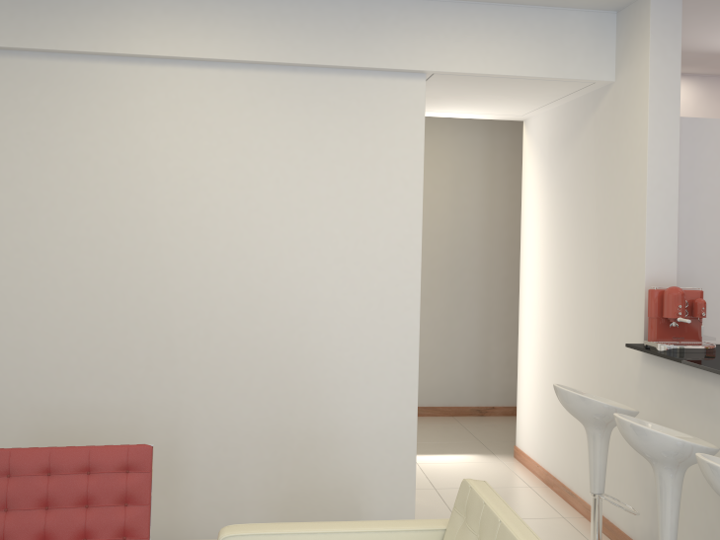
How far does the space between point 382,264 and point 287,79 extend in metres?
1.23

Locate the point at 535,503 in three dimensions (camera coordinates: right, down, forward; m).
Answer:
(1.19, 1.57, 5.94)

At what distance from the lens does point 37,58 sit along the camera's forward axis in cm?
494

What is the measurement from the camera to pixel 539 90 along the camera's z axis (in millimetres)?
5654

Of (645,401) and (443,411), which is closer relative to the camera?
(645,401)

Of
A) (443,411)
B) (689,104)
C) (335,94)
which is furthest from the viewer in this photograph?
(443,411)

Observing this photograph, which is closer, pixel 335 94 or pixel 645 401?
pixel 645 401

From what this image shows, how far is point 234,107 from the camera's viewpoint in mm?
5083

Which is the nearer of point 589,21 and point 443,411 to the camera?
point 589,21

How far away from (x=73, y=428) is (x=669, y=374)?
3285mm

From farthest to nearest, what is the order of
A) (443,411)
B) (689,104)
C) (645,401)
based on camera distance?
(443,411) > (689,104) > (645,401)

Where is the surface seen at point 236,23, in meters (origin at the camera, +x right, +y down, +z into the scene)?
(-0.71, -1.42, 4.98)

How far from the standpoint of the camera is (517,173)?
8.83 meters

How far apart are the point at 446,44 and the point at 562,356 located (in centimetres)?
237

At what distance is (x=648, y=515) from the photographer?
15.7 ft

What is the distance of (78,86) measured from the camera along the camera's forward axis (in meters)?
4.98

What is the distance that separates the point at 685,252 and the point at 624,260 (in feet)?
1.15

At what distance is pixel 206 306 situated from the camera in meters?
5.11

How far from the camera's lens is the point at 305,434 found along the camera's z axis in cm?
521

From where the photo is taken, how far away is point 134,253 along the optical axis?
505cm

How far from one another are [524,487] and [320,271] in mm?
2403

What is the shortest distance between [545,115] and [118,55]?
3.20 meters

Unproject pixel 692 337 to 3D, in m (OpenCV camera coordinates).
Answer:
(1.78, 0.36, 4.63)
